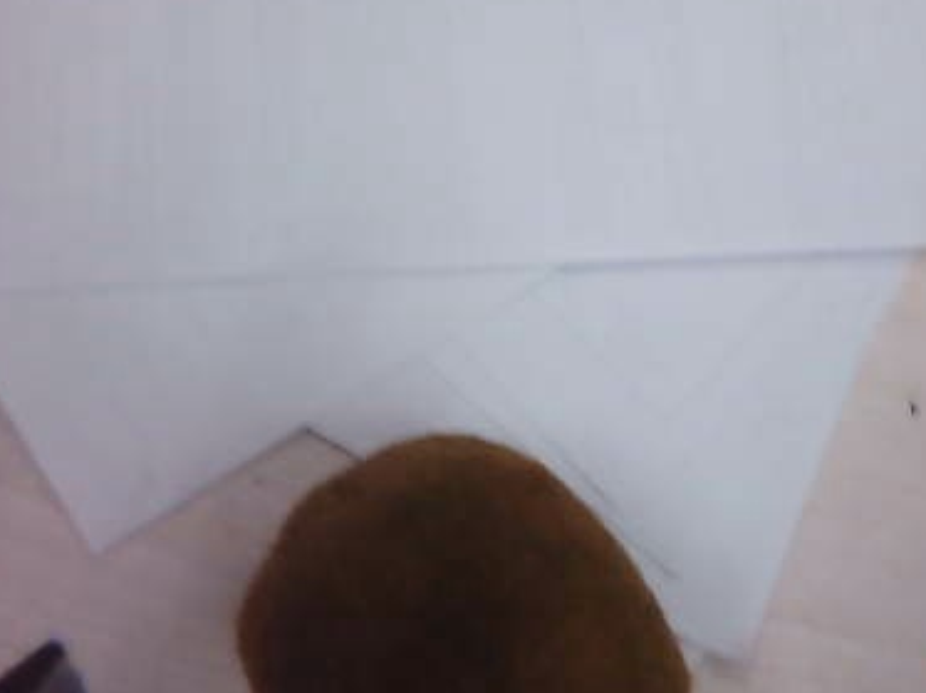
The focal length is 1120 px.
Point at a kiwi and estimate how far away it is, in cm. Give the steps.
Position in the image: (461, 629)
Edges: (238, 624), (667, 624)
Size in the image = 667 - 238 = 429 px
Physical size ~ 6.3 cm
Distance = focal length * physical size / size in the image = 1120 * 6.3 / 429 = 16.4 cm
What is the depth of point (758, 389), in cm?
23.5
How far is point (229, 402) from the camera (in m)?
0.202
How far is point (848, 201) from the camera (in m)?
0.259
